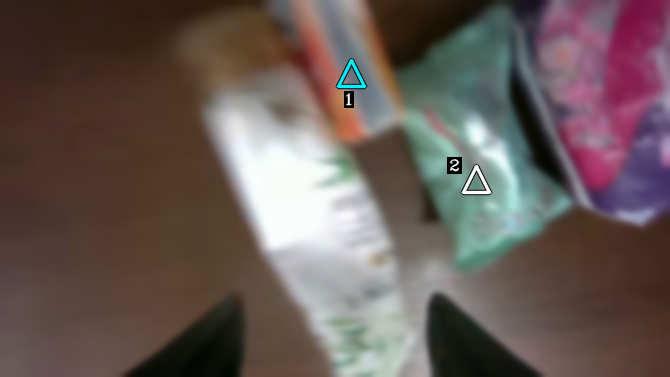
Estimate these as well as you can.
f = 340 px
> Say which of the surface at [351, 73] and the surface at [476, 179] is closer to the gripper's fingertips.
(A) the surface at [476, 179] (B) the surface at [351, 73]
B
